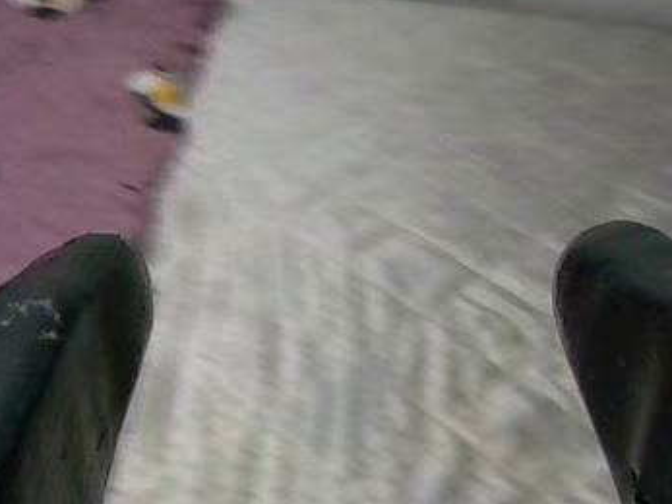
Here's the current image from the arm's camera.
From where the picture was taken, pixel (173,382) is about 23.4 in away.
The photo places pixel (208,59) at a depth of 41.4 in.
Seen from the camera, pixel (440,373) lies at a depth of 25.2 in.
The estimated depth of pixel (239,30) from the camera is 45.1 in.
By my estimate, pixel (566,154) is 38.0 in from the camera.
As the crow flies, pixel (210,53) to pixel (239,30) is 4.1 in.
